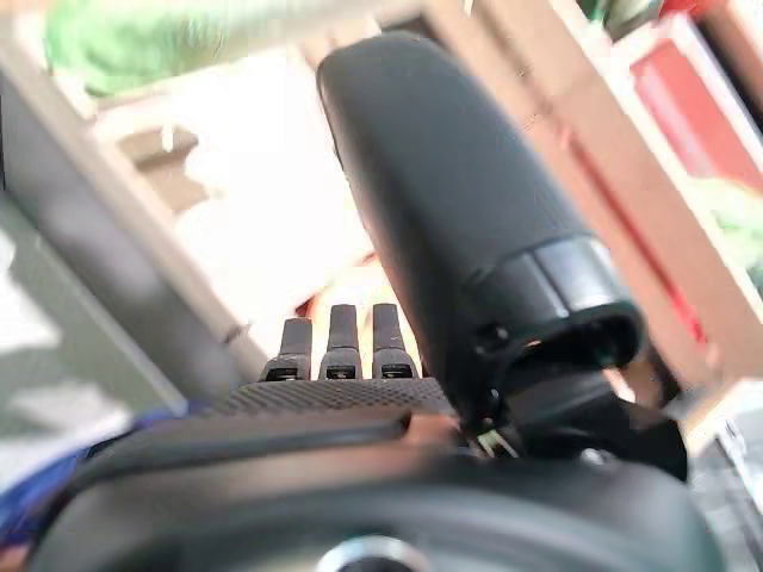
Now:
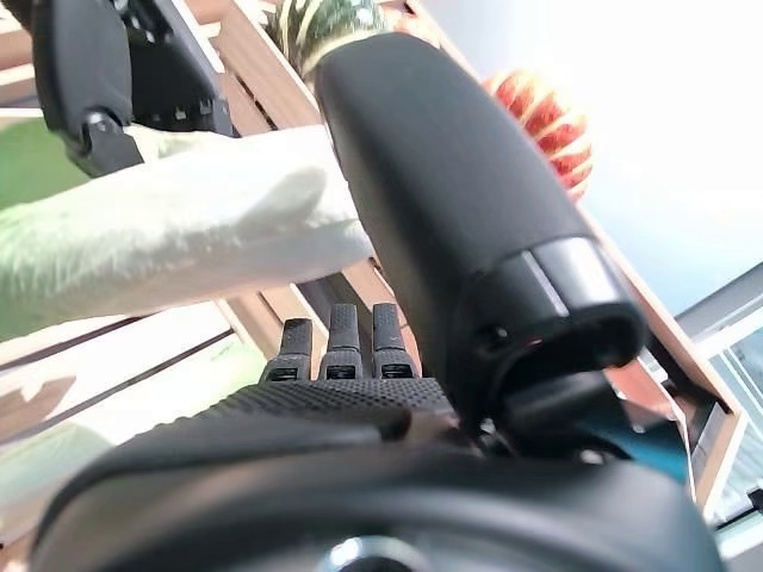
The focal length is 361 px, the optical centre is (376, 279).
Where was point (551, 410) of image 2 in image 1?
on the gripper
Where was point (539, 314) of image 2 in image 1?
on the gripper
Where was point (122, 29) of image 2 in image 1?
out of view
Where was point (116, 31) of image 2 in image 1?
out of view
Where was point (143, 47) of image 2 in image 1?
out of view
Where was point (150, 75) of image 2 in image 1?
out of view
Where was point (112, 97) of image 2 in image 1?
out of view
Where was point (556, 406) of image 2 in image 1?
on the gripper
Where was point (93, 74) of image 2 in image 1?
out of view
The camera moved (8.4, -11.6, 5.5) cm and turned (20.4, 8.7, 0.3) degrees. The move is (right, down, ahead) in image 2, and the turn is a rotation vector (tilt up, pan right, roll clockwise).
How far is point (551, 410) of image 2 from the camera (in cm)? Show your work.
In image 1: it moves with the camera, so can't triangulate
Depth: about 5.6 cm
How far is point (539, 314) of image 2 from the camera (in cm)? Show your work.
In image 1: it moves with the camera, so can't triangulate
Depth: about 5.0 cm
